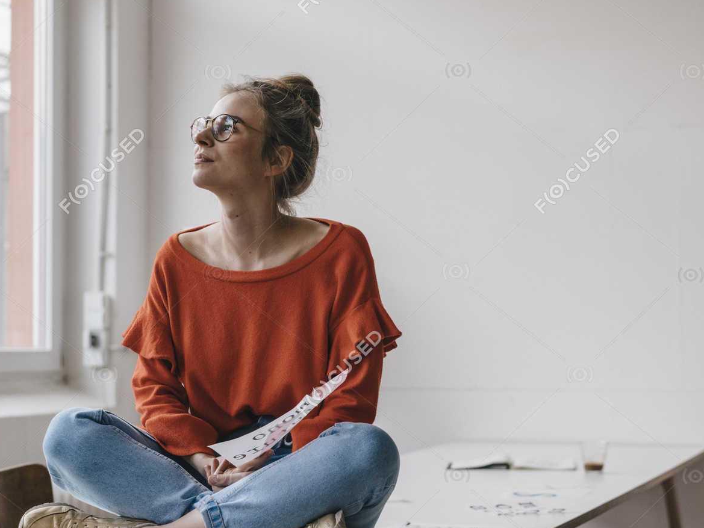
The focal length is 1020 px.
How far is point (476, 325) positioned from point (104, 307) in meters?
1.38

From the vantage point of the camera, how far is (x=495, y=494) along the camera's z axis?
2270mm

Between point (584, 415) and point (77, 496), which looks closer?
point (77, 496)

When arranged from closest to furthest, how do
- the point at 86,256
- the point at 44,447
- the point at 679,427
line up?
the point at 44,447 → the point at 679,427 → the point at 86,256

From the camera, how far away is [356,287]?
5.55ft

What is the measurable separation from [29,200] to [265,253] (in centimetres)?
226

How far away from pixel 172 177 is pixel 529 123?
140cm

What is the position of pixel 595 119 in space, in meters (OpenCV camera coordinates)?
(0.81, -0.48, 3.34)

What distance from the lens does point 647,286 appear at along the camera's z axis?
10.6 ft

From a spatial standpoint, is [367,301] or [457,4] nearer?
[367,301]

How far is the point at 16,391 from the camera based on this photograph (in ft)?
11.7

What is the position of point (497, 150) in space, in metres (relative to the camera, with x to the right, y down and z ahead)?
(0.50, -0.39, 3.45)

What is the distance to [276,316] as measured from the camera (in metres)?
1.67

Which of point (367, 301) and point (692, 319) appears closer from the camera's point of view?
point (367, 301)

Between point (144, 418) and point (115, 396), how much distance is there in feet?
7.22

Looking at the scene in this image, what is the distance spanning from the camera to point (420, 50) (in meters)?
3.58

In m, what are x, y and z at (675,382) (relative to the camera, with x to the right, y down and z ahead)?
(1.02, 0.38, 3.18)

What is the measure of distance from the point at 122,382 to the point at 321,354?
2353mm

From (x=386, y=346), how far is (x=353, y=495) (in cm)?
35

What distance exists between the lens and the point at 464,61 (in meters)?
3.52

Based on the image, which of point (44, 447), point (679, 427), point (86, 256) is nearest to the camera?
point (44, 447)

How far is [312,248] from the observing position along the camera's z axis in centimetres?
172

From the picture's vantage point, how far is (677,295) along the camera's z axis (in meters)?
3.20
